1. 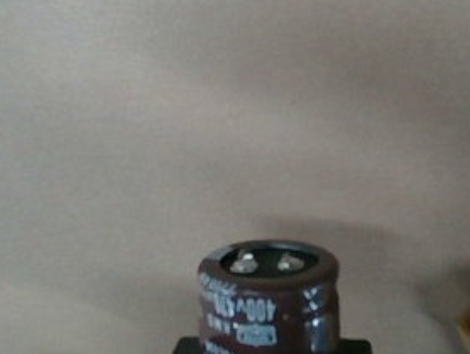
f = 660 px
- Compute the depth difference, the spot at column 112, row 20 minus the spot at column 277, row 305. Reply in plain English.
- 0.04 m, approximately.
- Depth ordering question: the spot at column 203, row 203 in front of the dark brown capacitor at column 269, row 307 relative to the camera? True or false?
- false
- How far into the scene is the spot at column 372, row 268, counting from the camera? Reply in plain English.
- Estimated at 0.18 m.
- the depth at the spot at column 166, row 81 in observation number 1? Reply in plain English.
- About 0.17 m from the camera.
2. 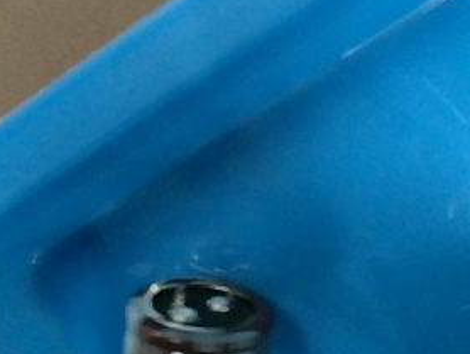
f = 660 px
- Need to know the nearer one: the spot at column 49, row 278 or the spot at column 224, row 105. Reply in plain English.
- Pretty sure it's the spot at column 224, row 105.
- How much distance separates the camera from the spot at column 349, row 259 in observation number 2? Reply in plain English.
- Estimated at 0.14 m.
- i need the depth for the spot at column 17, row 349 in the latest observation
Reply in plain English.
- The camera is 0.16 m from the spot at column 17, row 349 in the latest observation.
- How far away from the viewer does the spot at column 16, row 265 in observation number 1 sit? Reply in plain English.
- Roughly 0.20 m.
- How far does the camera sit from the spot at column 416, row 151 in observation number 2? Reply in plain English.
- About 0.14 m from the camera.
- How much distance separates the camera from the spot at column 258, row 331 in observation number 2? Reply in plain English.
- The camera is 0.13 m from the spot at column 258, row 331 in observation number 2.
